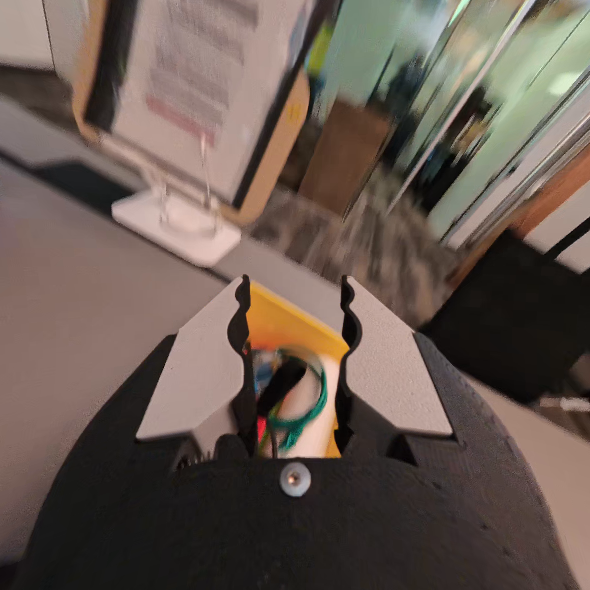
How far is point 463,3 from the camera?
3.70 m

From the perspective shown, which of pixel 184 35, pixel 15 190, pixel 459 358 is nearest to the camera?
pixel 184 35

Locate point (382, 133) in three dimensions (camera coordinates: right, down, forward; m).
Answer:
(0.777, -1.409, 2.279)

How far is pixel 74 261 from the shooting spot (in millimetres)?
415

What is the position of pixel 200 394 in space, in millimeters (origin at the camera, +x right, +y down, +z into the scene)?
(-25, 27, 71)

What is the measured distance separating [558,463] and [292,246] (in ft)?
6.02

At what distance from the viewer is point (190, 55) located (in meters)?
0.38

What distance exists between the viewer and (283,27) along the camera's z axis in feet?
1.15

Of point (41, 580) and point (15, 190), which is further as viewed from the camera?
point (15, 190)

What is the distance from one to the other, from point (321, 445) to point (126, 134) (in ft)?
1.75

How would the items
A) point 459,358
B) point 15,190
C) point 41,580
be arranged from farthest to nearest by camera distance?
point 459,358, point 15,190, point 41,580

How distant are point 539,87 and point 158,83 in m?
4.85

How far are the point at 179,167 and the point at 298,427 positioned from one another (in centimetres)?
41.9

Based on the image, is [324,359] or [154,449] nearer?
[154,449]

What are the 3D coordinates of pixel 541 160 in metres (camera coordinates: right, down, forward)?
(2.907, -1.573, 3.025)

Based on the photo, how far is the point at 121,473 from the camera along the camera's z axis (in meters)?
0.06

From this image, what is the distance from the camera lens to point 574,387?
2.34m

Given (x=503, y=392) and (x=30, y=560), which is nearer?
(x=30, y=560)

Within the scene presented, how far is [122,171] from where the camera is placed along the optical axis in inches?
24.77

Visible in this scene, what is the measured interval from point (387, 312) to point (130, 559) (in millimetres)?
95

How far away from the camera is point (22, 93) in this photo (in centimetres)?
212.4

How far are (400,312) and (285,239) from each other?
1100 mm

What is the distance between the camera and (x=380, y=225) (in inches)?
130.77
